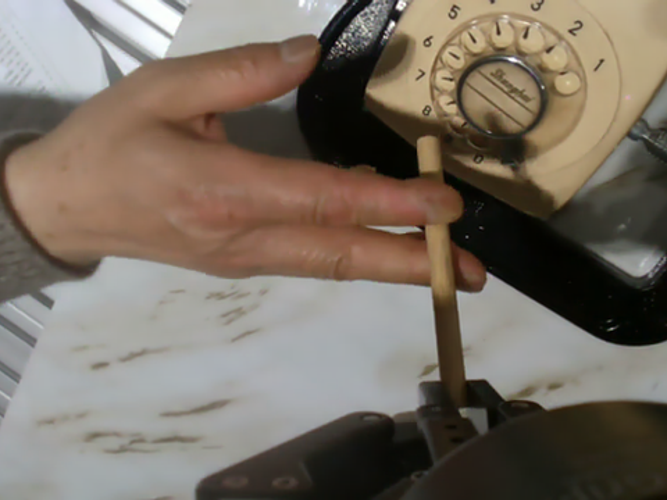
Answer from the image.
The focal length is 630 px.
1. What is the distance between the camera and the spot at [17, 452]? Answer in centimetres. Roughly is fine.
60 centimetres
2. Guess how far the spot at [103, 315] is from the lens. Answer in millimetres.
524 millimetres
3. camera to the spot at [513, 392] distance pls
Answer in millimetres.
452 millimetres
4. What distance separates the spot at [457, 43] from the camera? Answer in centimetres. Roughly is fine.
32 centimetres
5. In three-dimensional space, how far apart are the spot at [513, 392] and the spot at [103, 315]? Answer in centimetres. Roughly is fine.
33 centimetres
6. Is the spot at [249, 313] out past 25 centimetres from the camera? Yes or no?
Yes
